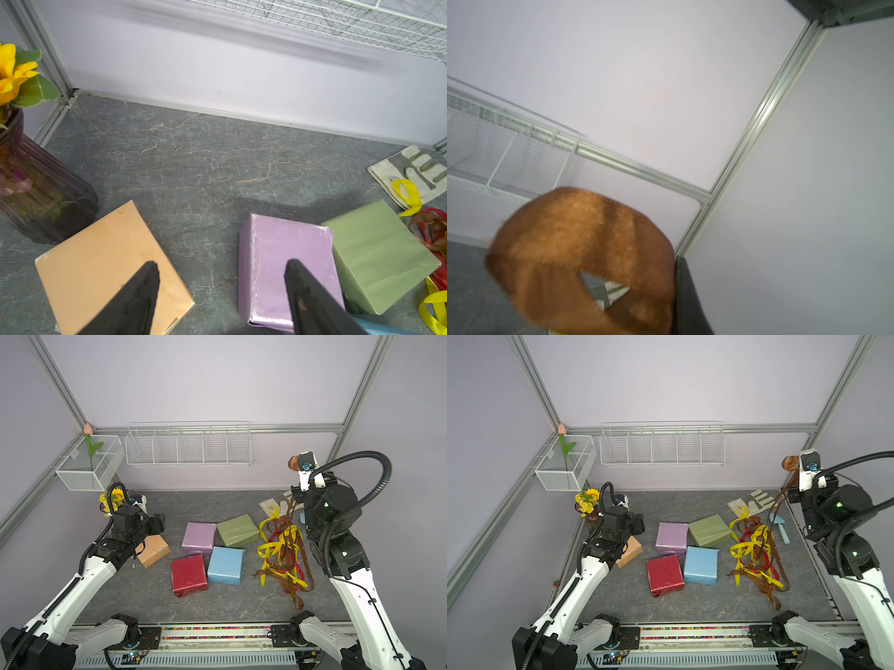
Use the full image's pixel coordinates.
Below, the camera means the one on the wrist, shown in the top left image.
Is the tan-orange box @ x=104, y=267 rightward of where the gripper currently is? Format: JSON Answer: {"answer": false}
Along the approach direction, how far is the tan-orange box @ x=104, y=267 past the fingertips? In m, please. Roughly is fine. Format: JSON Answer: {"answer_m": 0.10}
